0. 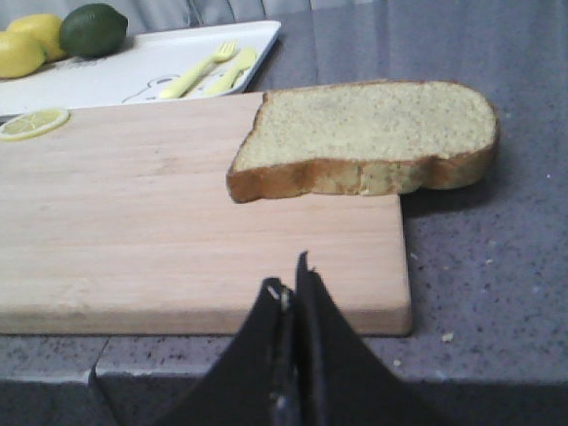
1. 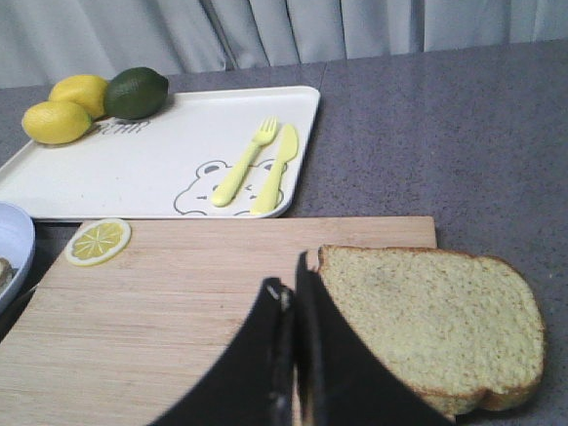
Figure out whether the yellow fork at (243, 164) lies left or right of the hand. left
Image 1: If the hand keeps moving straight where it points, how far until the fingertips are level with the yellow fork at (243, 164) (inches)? 15.5 inches
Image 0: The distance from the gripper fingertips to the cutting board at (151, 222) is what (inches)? 6.2 inches
